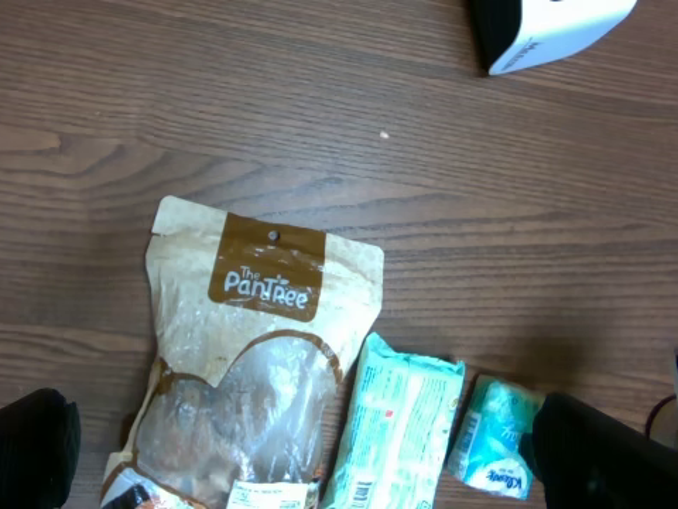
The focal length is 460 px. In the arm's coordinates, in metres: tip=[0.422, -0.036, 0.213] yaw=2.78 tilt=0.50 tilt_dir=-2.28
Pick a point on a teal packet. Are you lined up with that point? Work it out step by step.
Teal packet: pixel (394, 440)
Where the gripper would land: (234, 314)
Offset right in the picture ≈ 0.109 m
Offset up in the picture ≈ -0.087 m
Picture right, in the arm's axes = (cos(yaw), sin(yaw)) = (cos(2.78), sin(2.78)) = (-0.935, 0.354)
Picture up, in the arm's axes = (-sin(yaw), cos(yaw)) = (-0.354, -0.935)
Move = offset right * picture right + offset up * picture up = 0.109 * (-0.935, 0.354) + (-0.087) * (-0.354, -0.935) = (-0.071, 0.120) m
Goal = tip + move = (0.422, -0.036) + (-0.071, 0.120) = (0.351, 0.084) m
Distance to move = sqrt((-0.071)^2 + 0.120^2) = 0.139 m
Lined up (within 0.02 m)? 0.139 >= 0.02, so no
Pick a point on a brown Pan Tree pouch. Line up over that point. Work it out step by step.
Brown Pan Tree pouch: pixel (269, 289)
Where the gripper would land: (234, 314)
Offset right in the picture ≈ 0.022 m
Offset up in the picture ≈ 0.016 m
Picture right, in the arm's axes = (cos(yaw), sin(yaw)) = (cos(2.78), sin(2.78)) = (-0.935, 0.354)
Picture up, in the arm's axes = (-sin(yaw), cos(yaw)) = (-0.354, -0.935)
Move = offset right * picture right + offset up * picture up = 0.022 * (-0.935, 0.354) + 0.016 * (-0.354, -0.935) = (-0.026, -0.007) m
Goal = tip + move = (0.422, -0.036) + (-0.026, -0.007) = (0.396, -0.043) m
Distance to move = sqrt((-0.026)^2 + (-0.007)^2) = 0.027 m
Already lined up (within 0.02 m)? 0.027 >= 0.02, so no
